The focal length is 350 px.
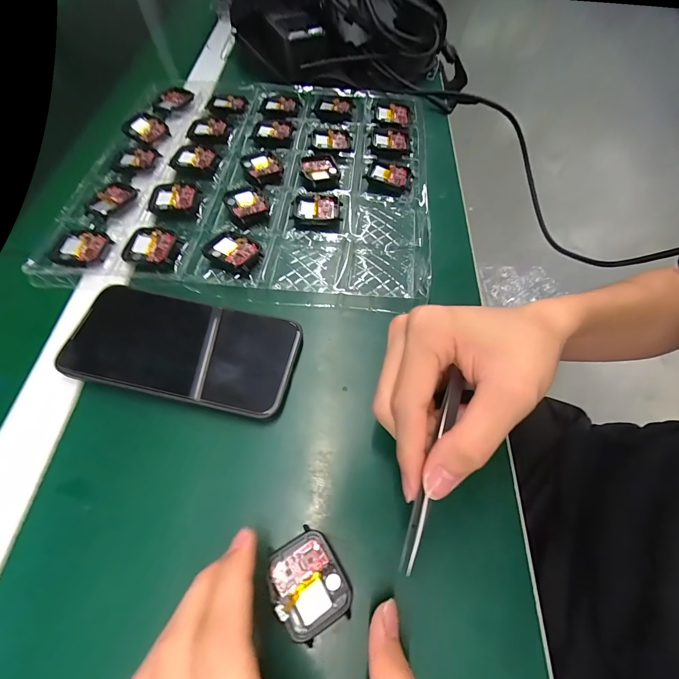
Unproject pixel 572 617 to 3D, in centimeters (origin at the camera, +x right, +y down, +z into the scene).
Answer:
(20.2, 24.1, 30.6)

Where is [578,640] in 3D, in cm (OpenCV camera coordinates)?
(20.0, 25.2, 29.6)

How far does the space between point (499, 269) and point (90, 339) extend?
1.17m

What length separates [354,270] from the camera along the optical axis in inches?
11.98

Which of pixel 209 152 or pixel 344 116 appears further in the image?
pixel 344 116

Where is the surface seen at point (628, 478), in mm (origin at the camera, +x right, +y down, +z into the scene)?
(266, 128, 325)

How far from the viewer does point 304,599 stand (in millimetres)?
187

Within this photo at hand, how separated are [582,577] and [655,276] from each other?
0.27 metres

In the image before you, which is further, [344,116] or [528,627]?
[344,116]

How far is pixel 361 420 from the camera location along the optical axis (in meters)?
0.24

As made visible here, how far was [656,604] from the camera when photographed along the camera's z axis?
273 mm

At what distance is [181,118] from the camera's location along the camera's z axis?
0.42 m

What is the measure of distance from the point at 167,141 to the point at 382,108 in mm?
244

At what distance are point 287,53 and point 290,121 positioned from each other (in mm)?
106

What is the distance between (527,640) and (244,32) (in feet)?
2.23

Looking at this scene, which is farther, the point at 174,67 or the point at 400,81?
the point at 174,67

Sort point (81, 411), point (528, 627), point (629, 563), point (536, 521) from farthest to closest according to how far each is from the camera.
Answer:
point (536, 521)
point (629, 563)
point (81, 411)
point (528, 627)

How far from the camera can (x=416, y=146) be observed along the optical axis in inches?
15.32

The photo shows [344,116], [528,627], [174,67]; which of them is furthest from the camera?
[174,67]

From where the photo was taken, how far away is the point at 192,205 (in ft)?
1.10

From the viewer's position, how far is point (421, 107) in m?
0.42

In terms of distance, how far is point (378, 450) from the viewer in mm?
234
